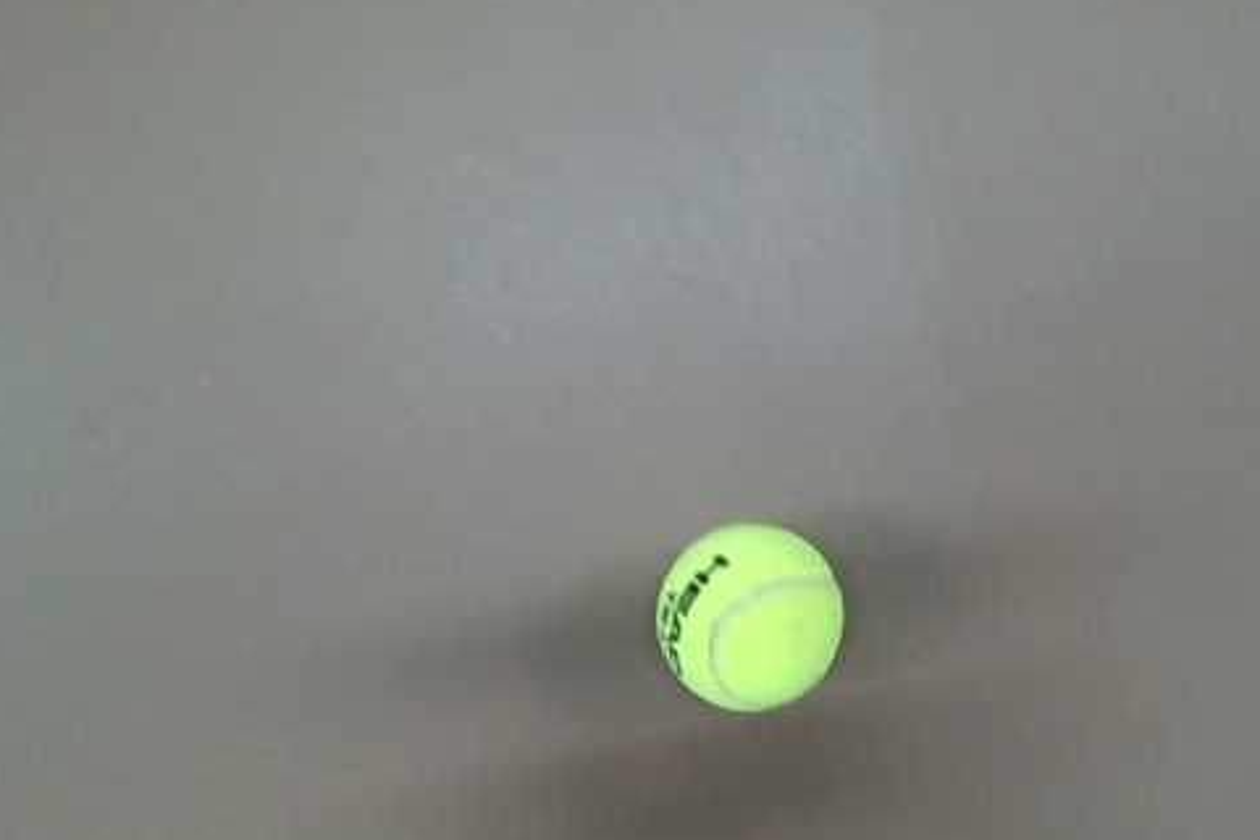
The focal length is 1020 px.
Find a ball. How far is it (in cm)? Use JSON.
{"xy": [746, 599], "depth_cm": 32.1}
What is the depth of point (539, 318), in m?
0.355
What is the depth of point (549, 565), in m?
0.370
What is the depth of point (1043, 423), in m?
0.364
